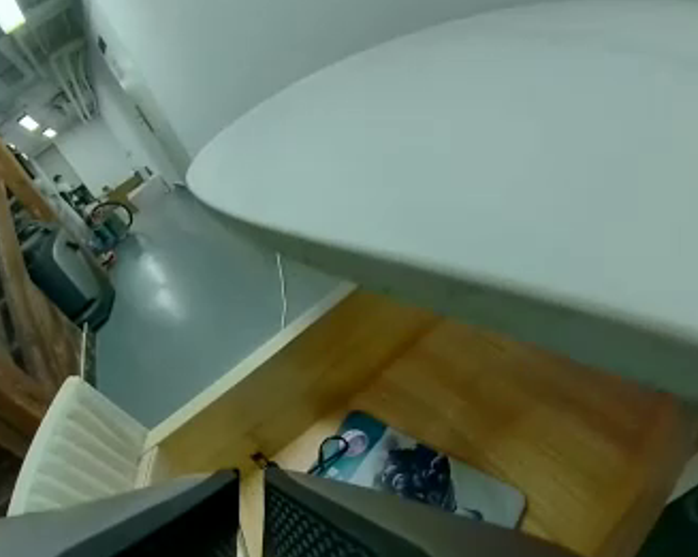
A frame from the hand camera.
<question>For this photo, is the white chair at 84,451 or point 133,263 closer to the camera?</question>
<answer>The white chair at 84,451.</answer>
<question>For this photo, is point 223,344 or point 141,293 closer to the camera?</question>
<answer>Point 223,344.</answer>
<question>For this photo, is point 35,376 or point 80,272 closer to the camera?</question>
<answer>Point 35,376.</answer>
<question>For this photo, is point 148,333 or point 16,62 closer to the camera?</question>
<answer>Point 148,333.</answer>
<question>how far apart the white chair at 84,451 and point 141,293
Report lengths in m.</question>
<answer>1.97m.</answer>
